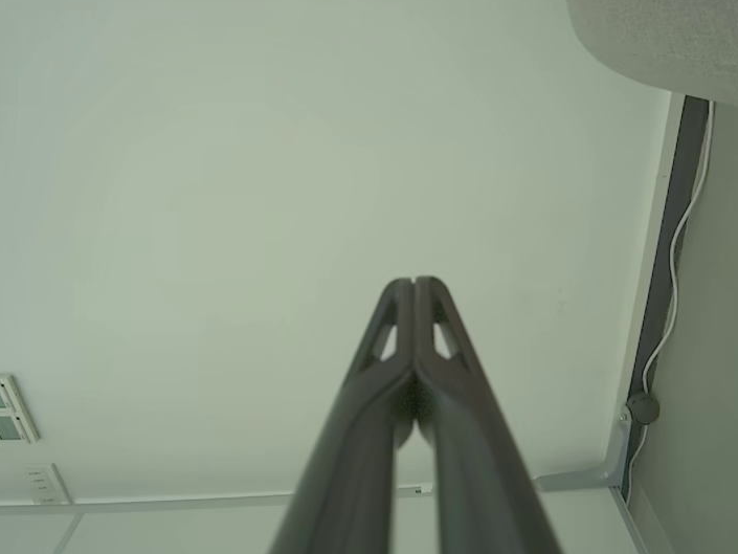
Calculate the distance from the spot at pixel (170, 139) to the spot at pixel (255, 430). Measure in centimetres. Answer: about 58.3 centimetres
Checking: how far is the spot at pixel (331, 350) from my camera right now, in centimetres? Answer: about 96.1 centimetres
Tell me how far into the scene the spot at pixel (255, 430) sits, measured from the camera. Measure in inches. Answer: about 41.1 inches
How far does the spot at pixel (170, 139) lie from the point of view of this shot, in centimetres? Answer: about 75.6 centimetres
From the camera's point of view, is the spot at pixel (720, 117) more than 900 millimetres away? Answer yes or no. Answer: no
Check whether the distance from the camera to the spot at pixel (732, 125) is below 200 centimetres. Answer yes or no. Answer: yes
